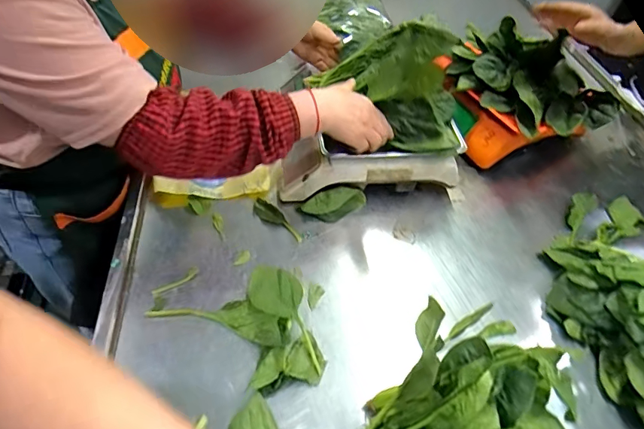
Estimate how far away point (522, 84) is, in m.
0.70
